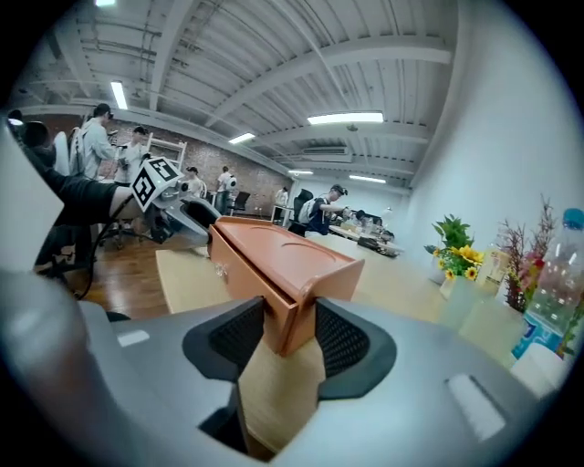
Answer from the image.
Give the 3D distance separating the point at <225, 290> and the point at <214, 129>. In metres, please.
5.61
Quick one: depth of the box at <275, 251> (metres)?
0.16
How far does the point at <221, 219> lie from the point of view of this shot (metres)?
0.24
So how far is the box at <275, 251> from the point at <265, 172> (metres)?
6.27
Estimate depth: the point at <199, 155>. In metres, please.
3.73
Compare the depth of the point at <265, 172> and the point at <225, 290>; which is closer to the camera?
point at <225, 290>
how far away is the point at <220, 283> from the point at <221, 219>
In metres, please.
0.11
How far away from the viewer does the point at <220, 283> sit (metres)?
0.19
